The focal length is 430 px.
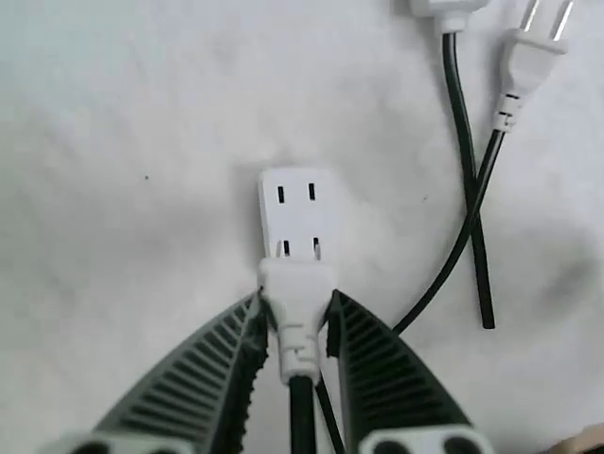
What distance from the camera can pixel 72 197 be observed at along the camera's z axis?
0.18 metres

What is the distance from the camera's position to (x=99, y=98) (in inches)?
6.53

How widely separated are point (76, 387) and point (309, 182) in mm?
152

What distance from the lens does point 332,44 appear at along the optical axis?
6.43 inches

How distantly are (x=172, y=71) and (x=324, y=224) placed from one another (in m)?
0.09

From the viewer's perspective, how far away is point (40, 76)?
0.16m

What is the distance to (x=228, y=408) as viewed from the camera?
3.40 inches

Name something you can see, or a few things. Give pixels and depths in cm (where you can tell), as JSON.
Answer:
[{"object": "outlet socket", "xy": [297, 201], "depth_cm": 17.5}, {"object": "table", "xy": [114, 142], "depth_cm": 17.2}, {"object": "white plug", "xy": [294, 289]}]

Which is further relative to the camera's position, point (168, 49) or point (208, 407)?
point (168, 49)

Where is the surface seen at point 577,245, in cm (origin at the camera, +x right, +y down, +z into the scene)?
(11.6, 0.8, 18.3)

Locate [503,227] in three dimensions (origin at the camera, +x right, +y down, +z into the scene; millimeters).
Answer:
(83, 0, 181)

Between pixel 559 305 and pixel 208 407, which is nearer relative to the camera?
pixel 208 407

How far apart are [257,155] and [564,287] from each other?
0.473 feet

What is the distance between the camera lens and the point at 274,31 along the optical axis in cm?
16.3

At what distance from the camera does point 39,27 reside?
157 millimetres

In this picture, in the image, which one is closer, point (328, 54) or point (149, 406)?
point (149, 406)

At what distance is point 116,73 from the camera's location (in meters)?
0.16

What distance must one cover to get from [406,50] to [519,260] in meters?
0.10
